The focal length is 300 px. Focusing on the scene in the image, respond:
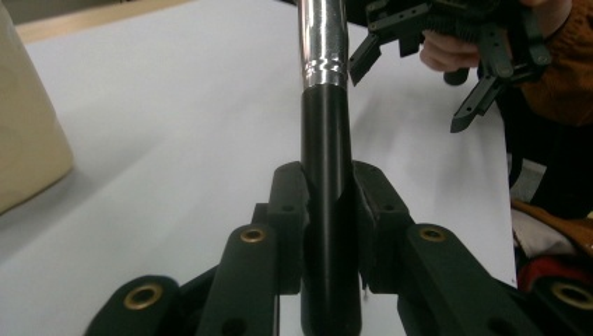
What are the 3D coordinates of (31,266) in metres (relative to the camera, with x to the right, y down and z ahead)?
(-0.143, 0.053, 0.162)

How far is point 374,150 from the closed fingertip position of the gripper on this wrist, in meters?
0.186

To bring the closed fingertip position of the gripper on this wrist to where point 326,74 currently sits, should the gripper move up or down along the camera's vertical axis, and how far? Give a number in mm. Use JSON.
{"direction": "up", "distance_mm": 36}

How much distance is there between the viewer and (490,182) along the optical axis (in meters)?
0.280

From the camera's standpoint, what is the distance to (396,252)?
73mm

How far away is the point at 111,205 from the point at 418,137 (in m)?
0.280

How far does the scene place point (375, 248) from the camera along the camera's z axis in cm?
7.3

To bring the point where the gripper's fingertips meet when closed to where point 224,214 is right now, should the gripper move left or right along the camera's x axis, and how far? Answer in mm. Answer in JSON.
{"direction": "left", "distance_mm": 59}

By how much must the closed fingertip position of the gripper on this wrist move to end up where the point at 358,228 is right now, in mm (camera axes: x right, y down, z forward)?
(8, 10, -28)

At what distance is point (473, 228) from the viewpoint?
23.4cm

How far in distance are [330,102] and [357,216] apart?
1.32 inches

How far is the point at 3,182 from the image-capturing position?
16.8cm

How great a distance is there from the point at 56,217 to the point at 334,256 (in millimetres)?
188

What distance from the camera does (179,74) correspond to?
0.327 meters

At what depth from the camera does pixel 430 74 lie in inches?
17.07

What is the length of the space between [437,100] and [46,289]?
41.0 centimetres

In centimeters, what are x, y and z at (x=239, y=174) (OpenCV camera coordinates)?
(-4.5, 0.5, 23.7)

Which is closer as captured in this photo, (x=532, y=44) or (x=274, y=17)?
(x=532, y=44)

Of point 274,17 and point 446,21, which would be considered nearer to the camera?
point 446,21

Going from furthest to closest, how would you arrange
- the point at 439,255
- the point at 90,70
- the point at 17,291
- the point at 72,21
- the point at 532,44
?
the point at 72,21 → the point at 90,70 → the point at 532,44 → the point at 17,291 → the point at 439,255

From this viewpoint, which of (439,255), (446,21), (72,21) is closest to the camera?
(439,255)

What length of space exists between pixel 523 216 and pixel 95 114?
42.5 centimetres

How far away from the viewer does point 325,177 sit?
88mm

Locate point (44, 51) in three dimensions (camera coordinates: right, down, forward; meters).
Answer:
(-0.267, -0.123, 0.318)

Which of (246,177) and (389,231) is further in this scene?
(246,177)

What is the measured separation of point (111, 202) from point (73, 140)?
7.5 centimetres

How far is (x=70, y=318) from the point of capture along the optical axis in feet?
0.484
